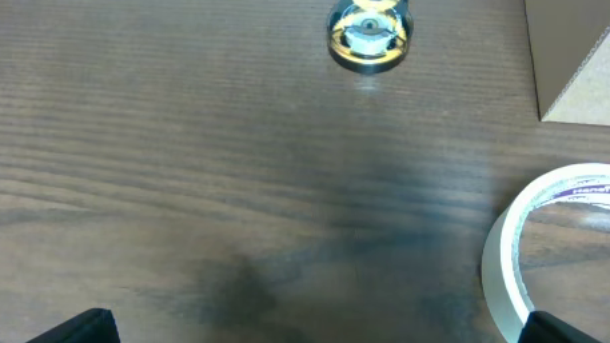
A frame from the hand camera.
<question>What's the distance from my viewpoint to point (398, 316)?</question>
<answer>7.0 inches.</answer>
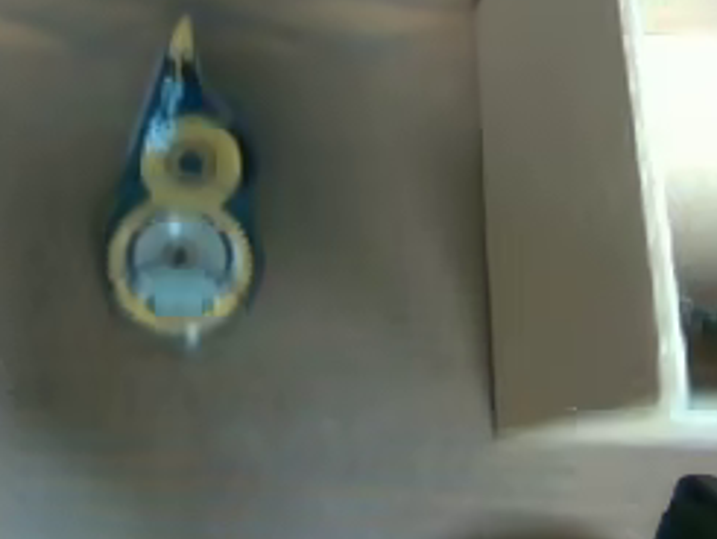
<question>What's the distance from my viewpoint to point (42, 74)?</question>
<answer>10.9 inches.</answer>
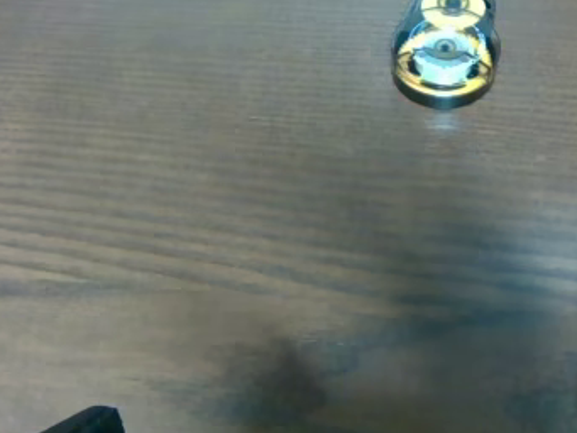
<question>What's the distance from my viewpoint to point (291, 156)?</question>
<answer>9.1 inches.</answer>
